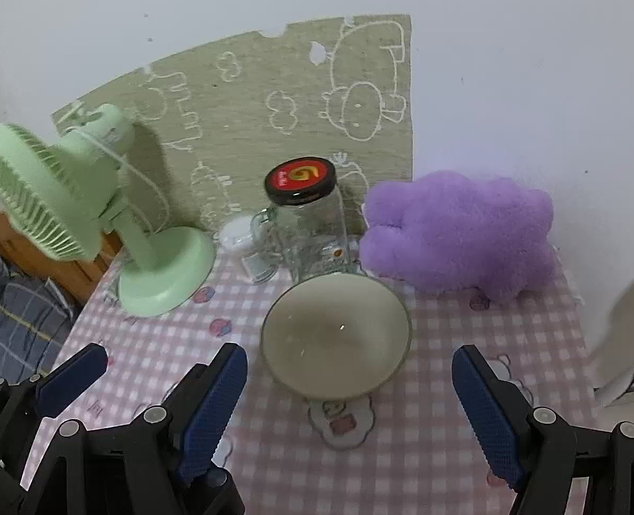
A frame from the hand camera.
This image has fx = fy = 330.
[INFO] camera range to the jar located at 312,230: 0.317 metres
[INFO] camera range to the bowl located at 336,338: 0.306 metres
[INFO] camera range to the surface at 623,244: 0.330 metres
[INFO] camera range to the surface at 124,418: 0.298 metres
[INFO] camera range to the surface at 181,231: 0.491 metres
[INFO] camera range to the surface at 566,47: 0.201 metres
